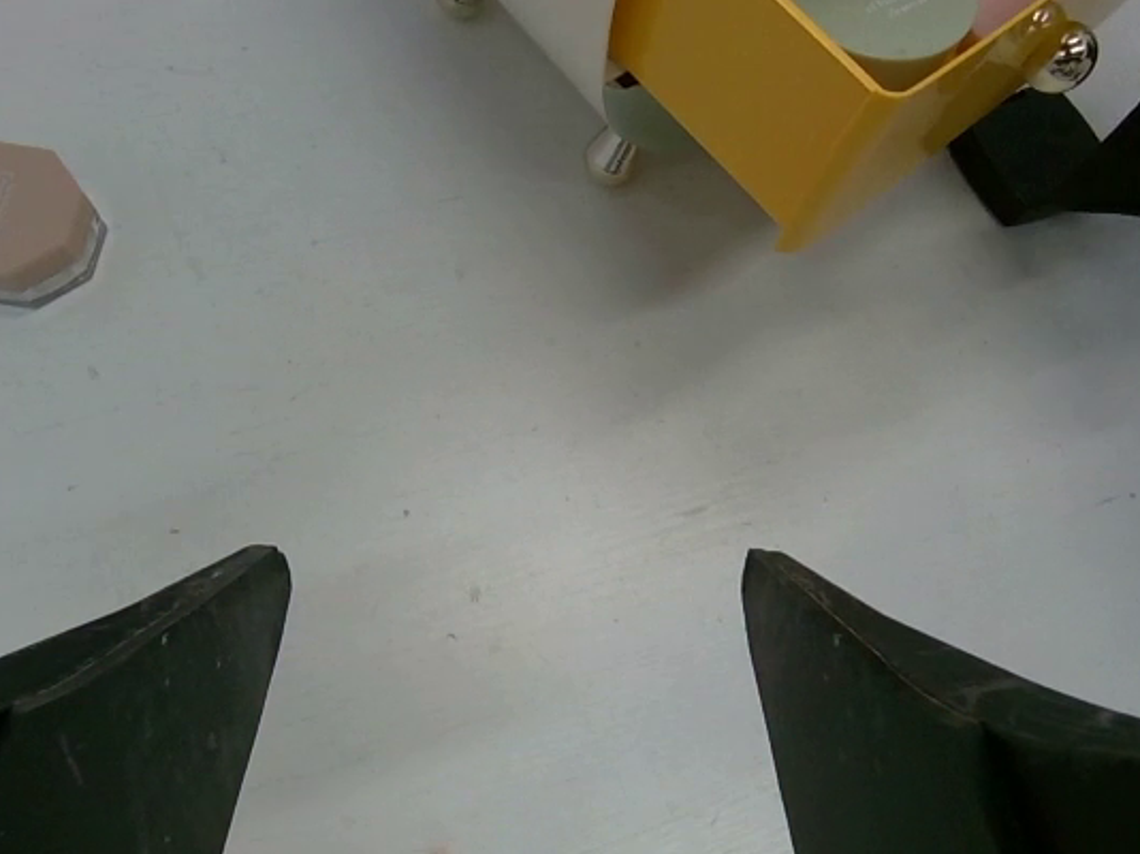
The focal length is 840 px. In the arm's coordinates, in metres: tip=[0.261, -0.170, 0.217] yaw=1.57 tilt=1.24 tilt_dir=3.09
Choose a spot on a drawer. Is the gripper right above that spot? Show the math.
Drawer: at (767, 92)
Where the gripper would land: (463, 688)
Error right in the image ≈ 0.083 m
Error up in the image ≈ 0.166 m
Image right, in the arm's axes = (cos(yaw), sin(yaw)) = (cos(1.57), sin(1.57)) = (0.001, 1.000)
Image up, in the arm's axes = (-sin(yaw), cos(yaw)) = (-1.000, 0.001)
Move = error right · image right + error up · image up = 0.083 · (0.001, 1.000) + 0.166 · (-1.000, 0.001) = (-0.166, 0.083) m
Target = tip + move = (0.261, -0.170) + (-0.166, 0.083) = (0.095, -0.087) m
Length of the move = √((-0.166)² + 0.083²) = 0.186 m
Lined up (within 0.02 m)? 0.186 ≥ 0.02, so no
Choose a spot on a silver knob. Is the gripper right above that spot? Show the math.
Silver knob: at (1072, 60)
Where the gripper would land: (463, 688)
Error right in the image ≈ 0.196 m
Error up in the image ≈ 0.196 m
Image right, in the arm's axes = (cos(yaw), sin(yaw)) = (cos(1.57), sin(1.57)) = (0.001, 1.000)
Image up, in the arm's axes = (-sin(yaw), cos(yaw)) = (-1.000, 0.001)
Move = error right · image right + error up · image up = 0.196 · (0.001, 1.000) + 0.196 · (-1.000, 0.001) = (-0.196, 0.196) m
Target = tip + move = (0.261, -0.170) + (-0.196, 0.196) = (0.065, 0.026) m
Length of the move = √((-0.196)² + 0.196²) = 0.277 m
Lined up (within 0.02 m)? 0.277 ≥ 0.02, so no
